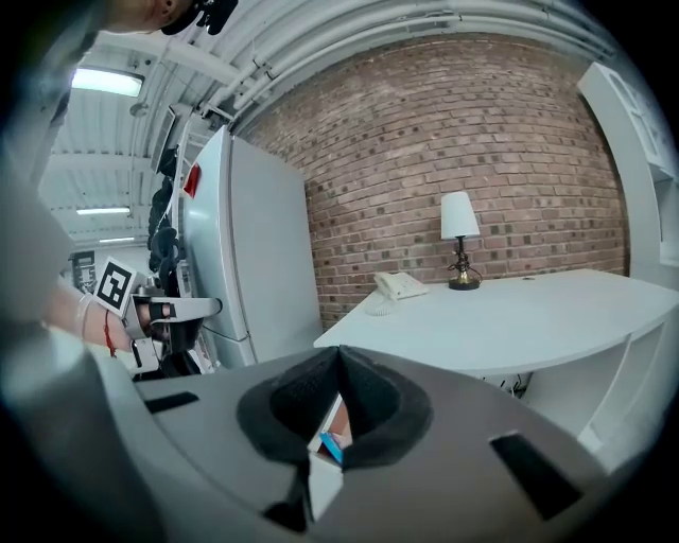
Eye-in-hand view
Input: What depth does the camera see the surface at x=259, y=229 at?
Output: Approx. 613 millimetres.
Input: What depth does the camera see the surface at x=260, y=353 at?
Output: Approx. 554 millimetres.
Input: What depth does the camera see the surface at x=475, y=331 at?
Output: Approx. 269 millimetres.
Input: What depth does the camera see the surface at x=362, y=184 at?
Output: Approx. 816 millimetres.
